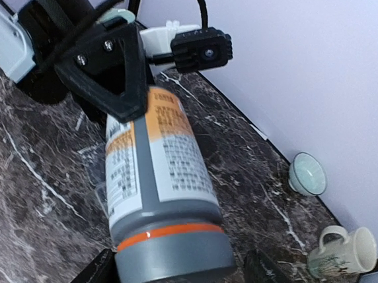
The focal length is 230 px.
offset from gripper axis to the grey cap at (177, 252): left: 0.1 cm and up: 2.2 cm
the cream mug at (342, 252) lateral position vs fingertips: right: 30.4 cm
the cream mug at (342, 252) above/below tool axis (wrist cam): down: 23.1 cm
